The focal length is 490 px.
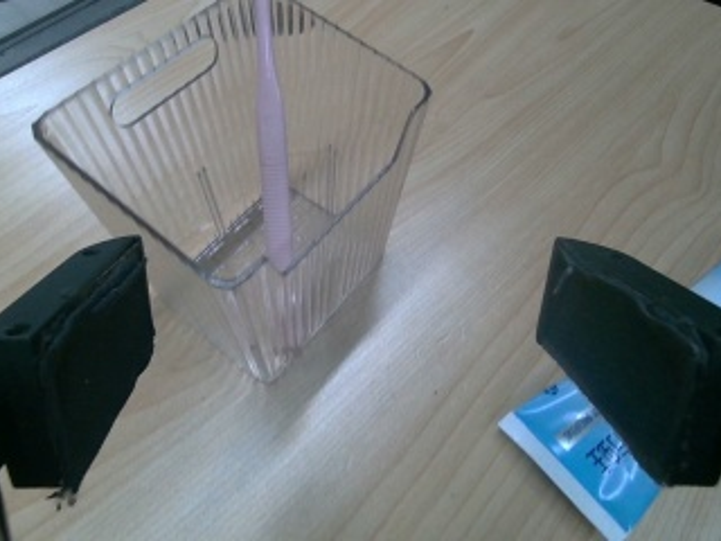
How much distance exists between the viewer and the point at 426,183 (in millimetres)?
294

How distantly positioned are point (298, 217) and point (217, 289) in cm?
14.5

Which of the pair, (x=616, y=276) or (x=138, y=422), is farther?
(x=138, y=422)

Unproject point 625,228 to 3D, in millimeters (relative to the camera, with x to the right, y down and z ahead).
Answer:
(147, -23, 286)

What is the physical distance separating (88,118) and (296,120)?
0.329 feet

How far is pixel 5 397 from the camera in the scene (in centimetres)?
6.0

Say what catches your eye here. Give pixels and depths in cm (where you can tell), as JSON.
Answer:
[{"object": "toothpaste tube", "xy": [616, 449]}, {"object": "bin", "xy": [233, 226], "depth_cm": 26.9}, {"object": "pink toothbrush", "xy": [273, 136], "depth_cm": 19.5}]

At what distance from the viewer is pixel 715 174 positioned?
311mm

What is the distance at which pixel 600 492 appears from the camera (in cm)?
20.2

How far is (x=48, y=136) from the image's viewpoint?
0.152 m

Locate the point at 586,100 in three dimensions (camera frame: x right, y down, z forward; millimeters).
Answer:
(150, -113, 339)

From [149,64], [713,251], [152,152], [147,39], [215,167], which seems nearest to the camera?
[149,64]

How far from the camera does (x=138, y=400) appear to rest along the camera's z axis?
218 millimetres

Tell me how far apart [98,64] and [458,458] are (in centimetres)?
35.2

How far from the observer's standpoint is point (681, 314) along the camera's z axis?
0.231ft

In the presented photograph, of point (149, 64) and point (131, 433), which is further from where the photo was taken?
point (131, 433)

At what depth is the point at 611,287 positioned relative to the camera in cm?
7.9

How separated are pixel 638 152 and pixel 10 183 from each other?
0.386m
